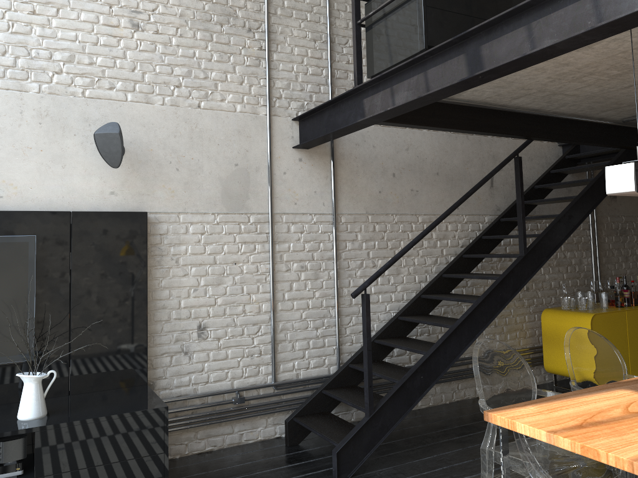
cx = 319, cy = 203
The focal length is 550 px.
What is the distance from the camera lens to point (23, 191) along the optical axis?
3547 millimetres

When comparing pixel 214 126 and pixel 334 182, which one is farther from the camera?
pixel 334 182

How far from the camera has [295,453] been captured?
12.8ft

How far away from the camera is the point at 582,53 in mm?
3044

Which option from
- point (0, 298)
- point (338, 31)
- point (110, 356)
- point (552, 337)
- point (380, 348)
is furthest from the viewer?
point (552, 337)

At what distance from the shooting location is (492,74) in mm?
2668

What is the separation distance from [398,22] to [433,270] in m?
2.48

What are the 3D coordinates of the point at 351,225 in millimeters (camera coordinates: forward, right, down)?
(4691, 278, 191)

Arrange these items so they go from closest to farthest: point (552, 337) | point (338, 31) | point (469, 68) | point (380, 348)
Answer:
point (469, 68) < point (380, 348) < point (338, 31) < point (552, 337)

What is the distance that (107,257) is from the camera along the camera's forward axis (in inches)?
144

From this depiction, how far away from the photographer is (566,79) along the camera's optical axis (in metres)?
3.54

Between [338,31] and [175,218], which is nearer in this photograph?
[175,218]

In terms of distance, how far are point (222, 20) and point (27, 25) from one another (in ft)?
4.49

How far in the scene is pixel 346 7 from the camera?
486cm

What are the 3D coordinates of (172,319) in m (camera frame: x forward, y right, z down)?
(3.93, -1.05, 0.83)

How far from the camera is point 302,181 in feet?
14.8

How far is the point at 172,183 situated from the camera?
4001 mm

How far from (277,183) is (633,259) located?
463cm

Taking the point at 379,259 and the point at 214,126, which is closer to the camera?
the point at 214,126

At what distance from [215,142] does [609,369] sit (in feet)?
9.82

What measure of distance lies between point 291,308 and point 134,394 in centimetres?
135

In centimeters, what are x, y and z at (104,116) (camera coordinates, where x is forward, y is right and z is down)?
(382, -148, -60)

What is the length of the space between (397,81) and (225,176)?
156 centimetres
